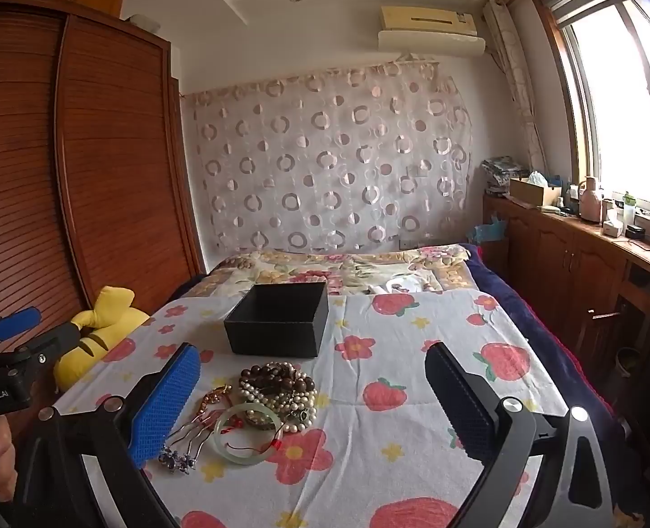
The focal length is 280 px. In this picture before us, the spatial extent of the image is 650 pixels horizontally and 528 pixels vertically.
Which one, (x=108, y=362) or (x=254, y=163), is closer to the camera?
(x=108, y=362)

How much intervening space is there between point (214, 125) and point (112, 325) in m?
1.984

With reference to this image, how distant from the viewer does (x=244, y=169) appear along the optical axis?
214.5 cm

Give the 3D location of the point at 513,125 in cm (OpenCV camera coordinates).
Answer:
(162.4, -118.7, 175.2)

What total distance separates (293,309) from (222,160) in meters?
2.082

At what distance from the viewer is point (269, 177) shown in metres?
2.154

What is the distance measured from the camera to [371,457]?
207 millimetres

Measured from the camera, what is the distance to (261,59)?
1.819m

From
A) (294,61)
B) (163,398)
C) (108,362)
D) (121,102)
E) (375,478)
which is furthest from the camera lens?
(294,61)

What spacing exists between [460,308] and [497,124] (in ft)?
7.256

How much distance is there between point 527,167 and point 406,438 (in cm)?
231.8

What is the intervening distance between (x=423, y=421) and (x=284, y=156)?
2.150 m

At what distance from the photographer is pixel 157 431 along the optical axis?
0.217 ft

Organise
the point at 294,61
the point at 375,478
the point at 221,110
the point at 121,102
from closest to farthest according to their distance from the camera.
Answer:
the point at 375,478 → the point at 121,102 → the point at 294,61 → the point at 221,110

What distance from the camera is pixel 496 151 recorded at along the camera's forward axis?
1.865 meters

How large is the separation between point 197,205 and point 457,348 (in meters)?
2.433

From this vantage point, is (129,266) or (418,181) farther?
(418,181)

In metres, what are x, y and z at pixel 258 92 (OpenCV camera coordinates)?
(-0.528, -1.412, 1.913)

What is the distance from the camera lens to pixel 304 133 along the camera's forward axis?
6.593 ft

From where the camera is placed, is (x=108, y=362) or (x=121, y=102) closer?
(x=108, y=362)

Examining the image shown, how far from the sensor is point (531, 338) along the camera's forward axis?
685mm

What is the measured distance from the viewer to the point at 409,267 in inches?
51.84

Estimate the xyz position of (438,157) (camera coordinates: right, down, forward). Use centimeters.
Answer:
(89.6, -84.0, 194.1)
